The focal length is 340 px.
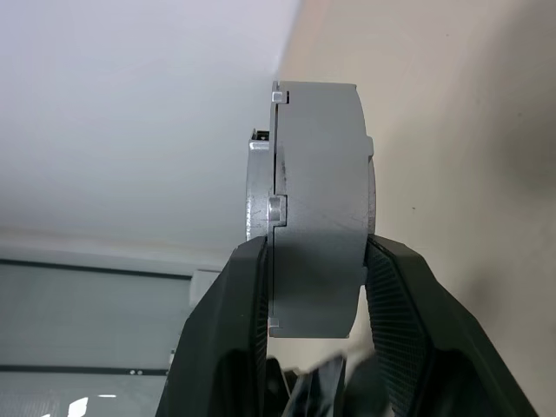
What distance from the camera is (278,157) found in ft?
0.317

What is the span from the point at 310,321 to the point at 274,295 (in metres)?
0.014

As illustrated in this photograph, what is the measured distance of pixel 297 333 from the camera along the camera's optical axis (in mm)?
103

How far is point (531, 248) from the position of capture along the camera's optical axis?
155 mm

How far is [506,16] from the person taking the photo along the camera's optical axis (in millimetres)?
184

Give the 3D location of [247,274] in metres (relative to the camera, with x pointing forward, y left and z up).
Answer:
(0.074, 0.006, -0.014)

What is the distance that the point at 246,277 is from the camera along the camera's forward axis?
7.3 cm

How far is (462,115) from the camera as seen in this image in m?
0.208

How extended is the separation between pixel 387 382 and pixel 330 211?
4.2 cm

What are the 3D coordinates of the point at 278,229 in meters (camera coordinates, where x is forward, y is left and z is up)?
(0.090, -0.001, -0.006)

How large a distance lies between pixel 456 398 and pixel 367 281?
0.115 feet

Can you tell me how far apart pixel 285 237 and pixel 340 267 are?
0.055 ft

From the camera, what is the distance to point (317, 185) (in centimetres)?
9.2

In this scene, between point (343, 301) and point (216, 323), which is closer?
point (216, 323)

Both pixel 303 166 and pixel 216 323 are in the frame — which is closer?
pixel 216 323

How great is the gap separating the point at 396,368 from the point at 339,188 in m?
0.045

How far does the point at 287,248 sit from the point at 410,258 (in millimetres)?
30

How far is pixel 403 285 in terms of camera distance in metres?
0.071

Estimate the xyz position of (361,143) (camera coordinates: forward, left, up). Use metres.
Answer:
(0.098, -0.025, 0.018)

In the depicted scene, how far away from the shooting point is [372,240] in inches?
3.56

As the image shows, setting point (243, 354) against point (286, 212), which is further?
point (286, 212)
